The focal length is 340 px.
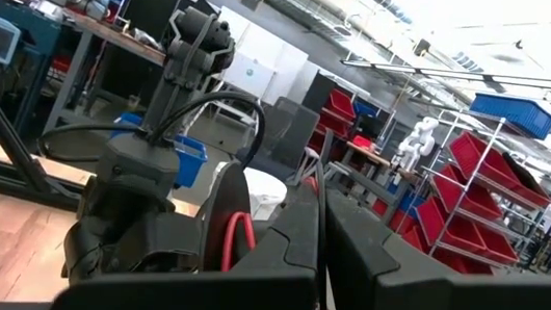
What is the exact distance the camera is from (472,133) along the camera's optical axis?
2.97m

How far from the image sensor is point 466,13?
13.275ft

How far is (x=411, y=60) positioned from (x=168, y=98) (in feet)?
17.48

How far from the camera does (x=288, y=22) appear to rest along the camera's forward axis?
4.95 metres

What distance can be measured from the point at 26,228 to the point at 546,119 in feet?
10.99

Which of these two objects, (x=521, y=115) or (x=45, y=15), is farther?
(x=521, y=115)

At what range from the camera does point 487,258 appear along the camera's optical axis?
307.1 cm

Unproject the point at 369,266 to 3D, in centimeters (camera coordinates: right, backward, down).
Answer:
(1.7, -6.2, 2.1)

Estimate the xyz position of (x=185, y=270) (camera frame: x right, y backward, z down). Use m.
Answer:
(-0.060, -0.232, 0.078)

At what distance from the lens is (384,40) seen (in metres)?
4.91

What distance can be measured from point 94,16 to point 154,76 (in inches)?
31.55

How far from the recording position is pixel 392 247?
0.220 feet

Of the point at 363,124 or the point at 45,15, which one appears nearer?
the point at 45,15

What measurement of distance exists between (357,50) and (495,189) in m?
3.05

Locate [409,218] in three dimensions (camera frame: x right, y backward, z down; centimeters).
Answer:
(129.8, -322.8, 61.9)

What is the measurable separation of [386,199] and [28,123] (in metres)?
3.08

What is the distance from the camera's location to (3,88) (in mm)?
2153

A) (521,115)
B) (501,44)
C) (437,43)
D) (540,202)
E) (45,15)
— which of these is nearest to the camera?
(45,15)

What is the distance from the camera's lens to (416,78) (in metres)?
5.09

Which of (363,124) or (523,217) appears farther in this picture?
(363,124)

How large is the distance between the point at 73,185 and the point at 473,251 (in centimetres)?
327.6

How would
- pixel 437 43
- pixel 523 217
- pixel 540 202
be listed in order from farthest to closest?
pixel 437 43
pixel 523 217
pixel 540 202

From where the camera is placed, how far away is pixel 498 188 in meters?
2.83
